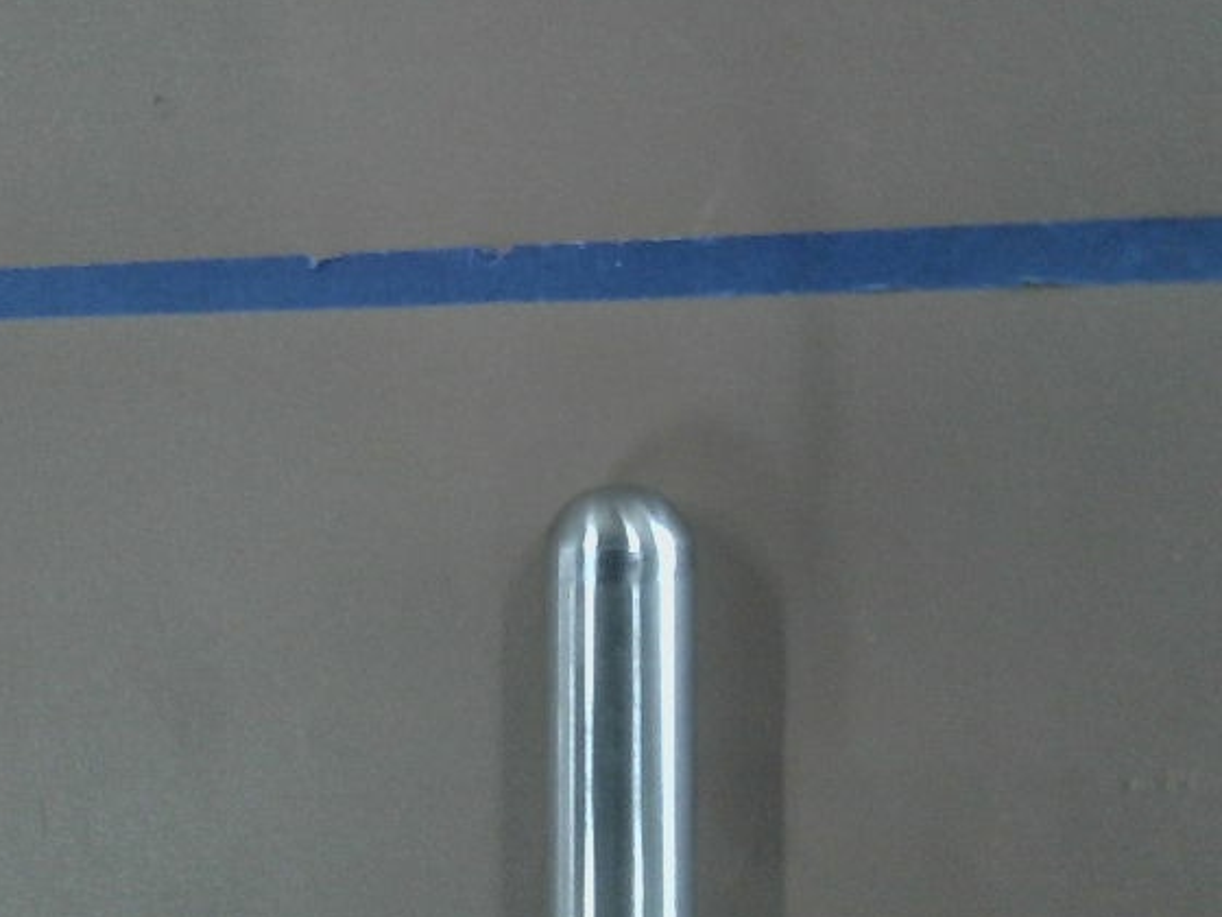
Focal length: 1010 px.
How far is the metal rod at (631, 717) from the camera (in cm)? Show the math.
Actual size ≈ 2.3 cm
Endpoints: (555, 717), (688, 717)
Size in pixels = 688 − 555 = 133 px
Distance from the camera = focal length × actual size ÷ size in pixels = 1010 × 2.3 ÷ 133 = 17.5 cm
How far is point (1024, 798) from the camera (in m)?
0.172
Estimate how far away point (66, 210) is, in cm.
20.3
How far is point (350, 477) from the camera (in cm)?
19.3
